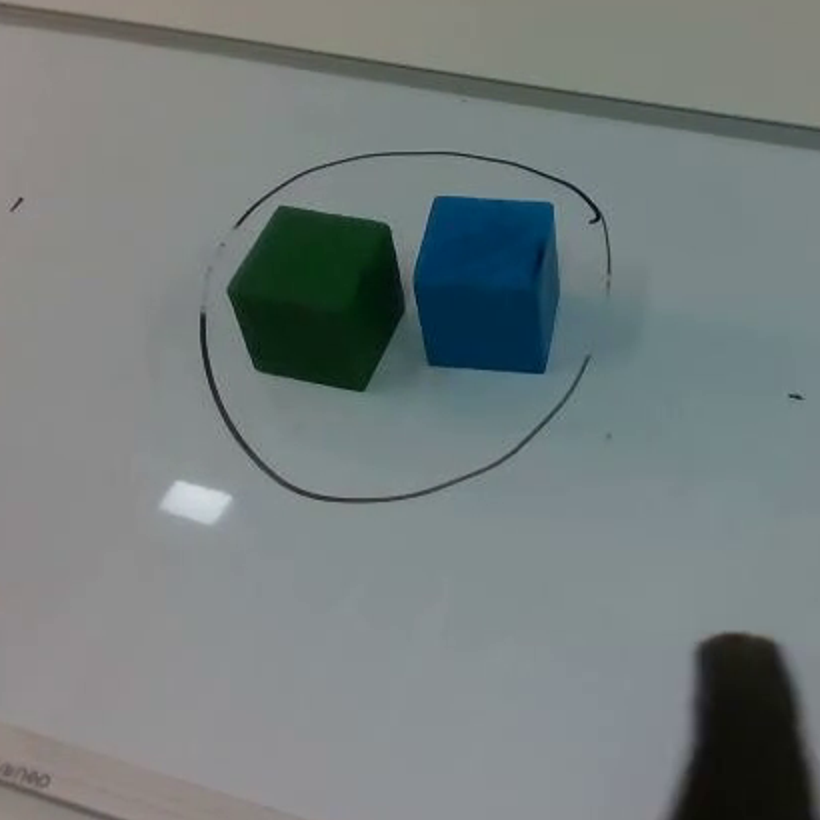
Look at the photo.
### what is distance of the blue cube at (489, 283) to the camera
(in mm) A rough figure will do.
453 mm

### how wide would u say the green cube at (319, 295) is
(in mm) A rough figure will do.
72 mm

### What distance separates the blue cube at (489, 283) from the green cube at (319, 295) in mm? A rough figure will do.
64 mm

### Please tell me the depth of the green cube at (319, 295) as seen from the camera. (in mm) A rough figure will do.
458 mm

